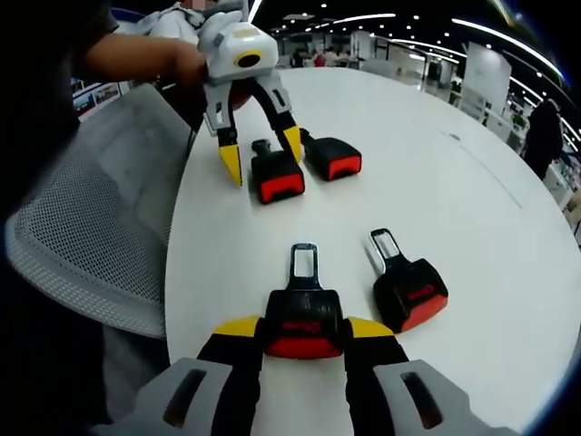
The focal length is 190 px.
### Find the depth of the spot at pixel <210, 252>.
17.5 cm

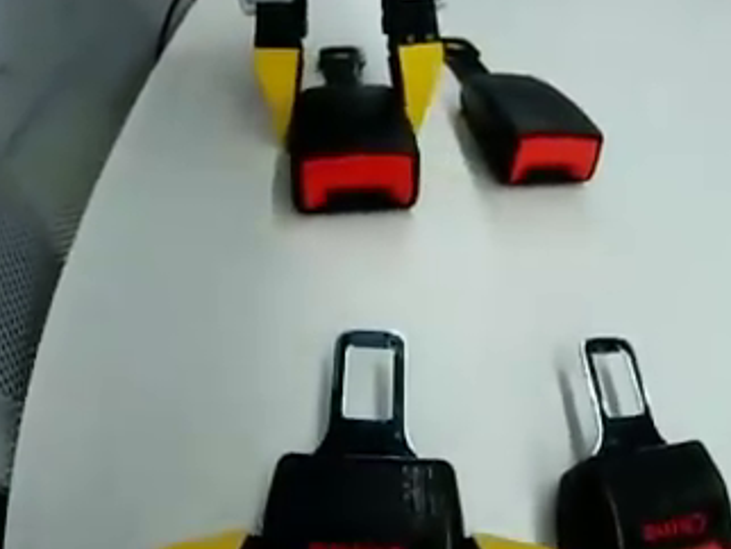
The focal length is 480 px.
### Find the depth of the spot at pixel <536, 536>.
12.4 cm

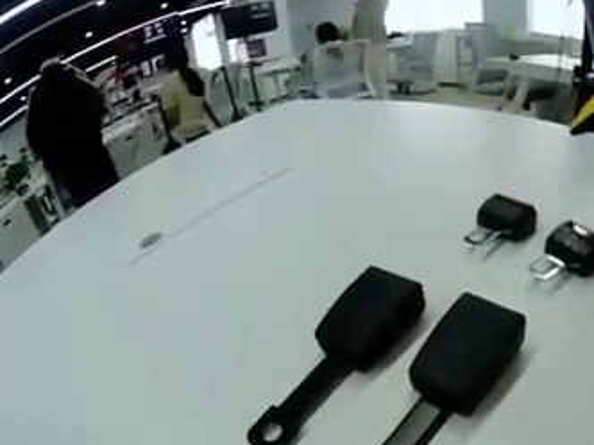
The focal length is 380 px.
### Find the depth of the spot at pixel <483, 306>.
21.5 cm

